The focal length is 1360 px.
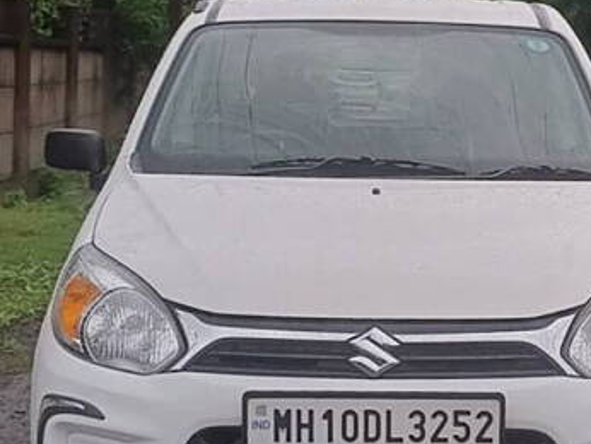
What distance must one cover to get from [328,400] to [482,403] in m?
0.34

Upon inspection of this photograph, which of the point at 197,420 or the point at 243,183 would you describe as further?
the point at 243,183

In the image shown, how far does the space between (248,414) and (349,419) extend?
22 cm

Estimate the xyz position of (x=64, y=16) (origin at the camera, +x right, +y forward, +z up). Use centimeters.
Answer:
(-248, 1490, 221)

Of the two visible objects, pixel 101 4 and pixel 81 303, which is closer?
pixel 81 303

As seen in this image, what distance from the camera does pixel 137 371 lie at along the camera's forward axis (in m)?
3.11

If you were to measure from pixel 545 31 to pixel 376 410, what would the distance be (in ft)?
6.69

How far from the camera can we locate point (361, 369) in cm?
301

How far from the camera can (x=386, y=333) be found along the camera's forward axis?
3048mm

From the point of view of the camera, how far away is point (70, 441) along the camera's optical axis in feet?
10.4

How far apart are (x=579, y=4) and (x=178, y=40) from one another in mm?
15995

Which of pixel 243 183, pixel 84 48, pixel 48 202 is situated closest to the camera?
pixel 243 183

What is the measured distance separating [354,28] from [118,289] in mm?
1631

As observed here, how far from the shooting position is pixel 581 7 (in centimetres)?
1978

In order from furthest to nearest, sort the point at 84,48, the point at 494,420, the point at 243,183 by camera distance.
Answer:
the point at 84,48
the point at 243,183
the point at 494,420

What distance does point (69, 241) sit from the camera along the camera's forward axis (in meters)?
9.82

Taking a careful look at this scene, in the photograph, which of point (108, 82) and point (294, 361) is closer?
point (294, 361)

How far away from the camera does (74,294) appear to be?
3339 mm

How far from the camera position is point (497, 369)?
3.02 meters

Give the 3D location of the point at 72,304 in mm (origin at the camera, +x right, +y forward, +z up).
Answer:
(-540, 3320, -201)

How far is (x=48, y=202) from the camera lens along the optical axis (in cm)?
1199

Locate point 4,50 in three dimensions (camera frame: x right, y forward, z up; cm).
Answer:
(-251, 1195, 147)

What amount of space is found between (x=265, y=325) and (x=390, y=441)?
0.38 metres
